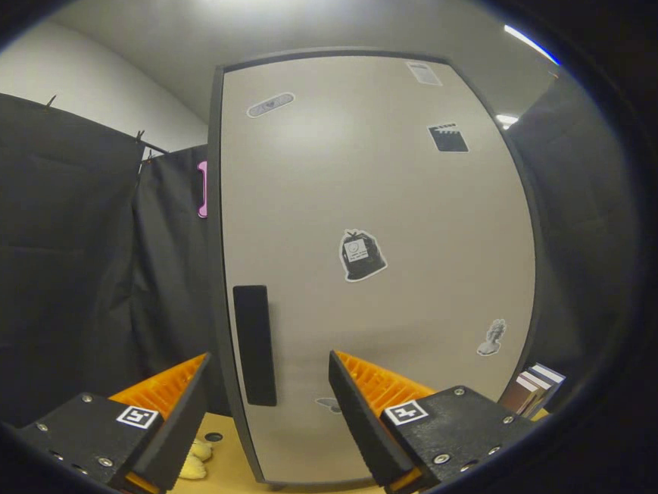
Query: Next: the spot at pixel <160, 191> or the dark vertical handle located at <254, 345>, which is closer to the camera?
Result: I'd say the dark vertical handle located at <254, 345>.
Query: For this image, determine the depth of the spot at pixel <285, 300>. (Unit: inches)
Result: Roughly 8.1 inches.
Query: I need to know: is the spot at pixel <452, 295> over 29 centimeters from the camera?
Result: no
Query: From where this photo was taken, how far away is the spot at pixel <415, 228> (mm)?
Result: About 212 millimeters from the camera.
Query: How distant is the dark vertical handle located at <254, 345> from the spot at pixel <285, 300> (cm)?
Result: 5.3 centimeters or so.
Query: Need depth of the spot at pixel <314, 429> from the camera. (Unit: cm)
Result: About 19.2 centimeters.
